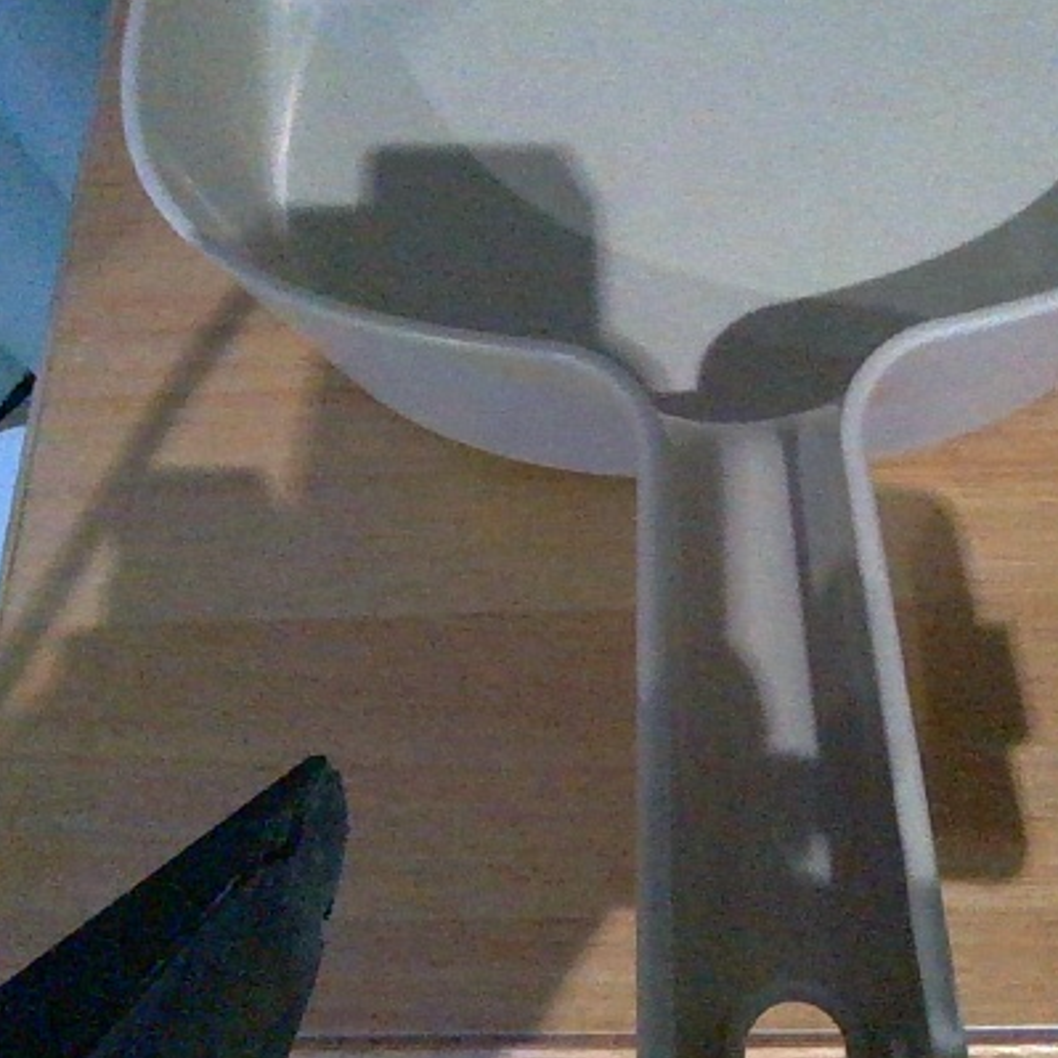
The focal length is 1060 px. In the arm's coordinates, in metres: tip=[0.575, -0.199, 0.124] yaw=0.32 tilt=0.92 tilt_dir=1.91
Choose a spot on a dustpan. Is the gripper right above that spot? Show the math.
Dustpan: at (698, 147)
Going straight down, the gripper lands at: (744, 842)
Error right in the image: about -0.005 m
Error up in the image: about 0.160 m
Image right, in the arm's axes = (cos(yaw), sin(yaw)) = (cos(0.32), sin(0.32)) = (0.949, 0.315)
Image up, in the arm's axes = (-sin(yaw), cos(yaw)) = (-0.315, 0.949)
Move = error right * image right + error up * image up = -0.005 * (0.949, 0.315) + 0.160 * (-0.315, 0.949) = (-0.055, 0.150) m
New position = tip + move = (0.575, -0.199) + (-0.055, 0.150) = (0.520, -0.049) m
Distance to move = sqrt((-0.055)^2 + 0.150^2) = 0.160 m
Lined up (within 0.02 m)? 0.160 >= 0.02, so no
